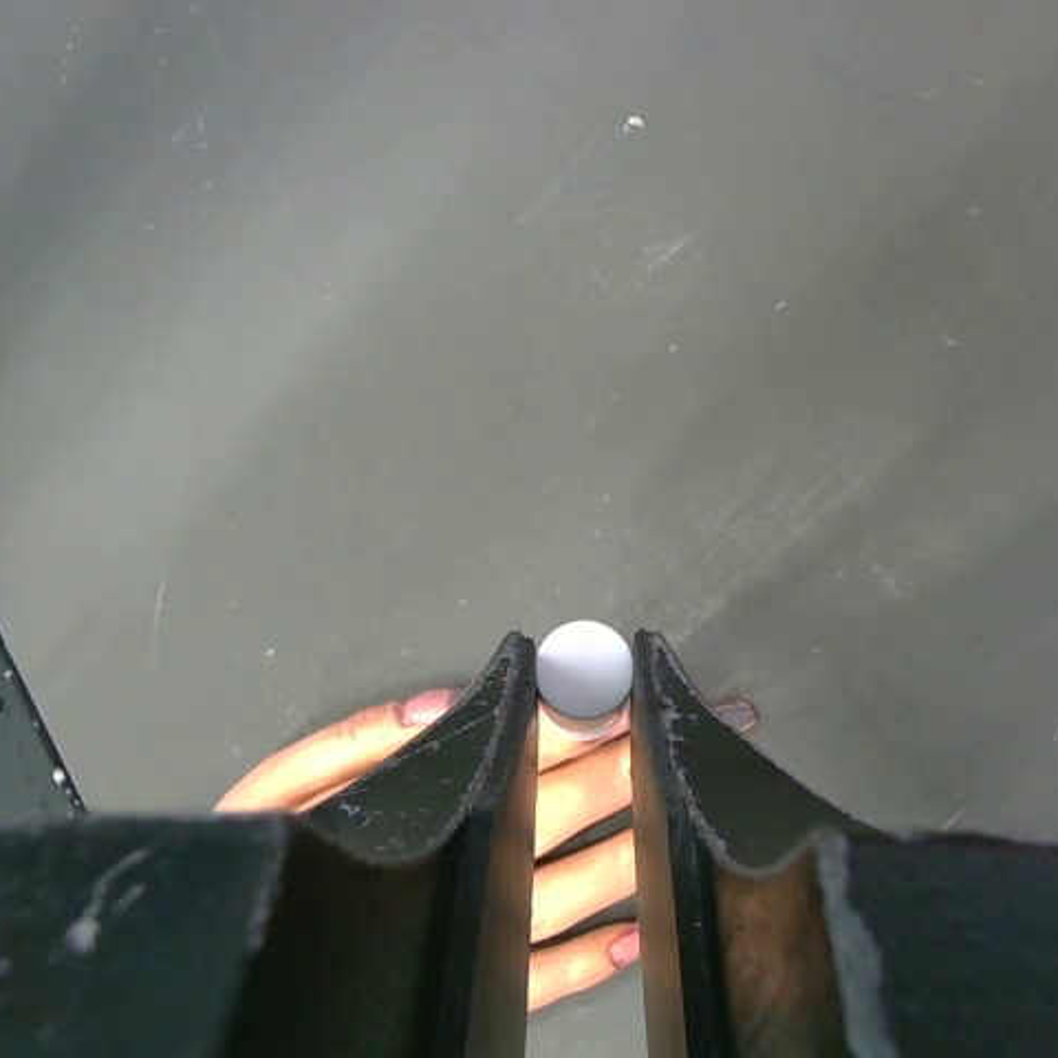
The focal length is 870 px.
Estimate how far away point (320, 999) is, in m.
0.043
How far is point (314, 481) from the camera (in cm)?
25.8
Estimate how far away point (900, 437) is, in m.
0.191
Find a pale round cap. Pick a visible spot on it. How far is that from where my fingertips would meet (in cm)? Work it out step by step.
Where the fingertips would meet: at (591, 653), depth ~ 14.9 cm
Pale round cap: at (585, 668), depth ~ 13.3 cm
Ahead = object depth - fingertip depth = 13.3 - 14.9 = -1.6 cm
Right of the fingertips ~ -0.1 cm
Down from the fingertips ~ 0.0 cm
Straight-line distance = sqrt(ahead**2 + right**2 + down**2) = sqrt((-1.6)**2 + (-0.1)**2 + 0.0**2) = 1.6 cm
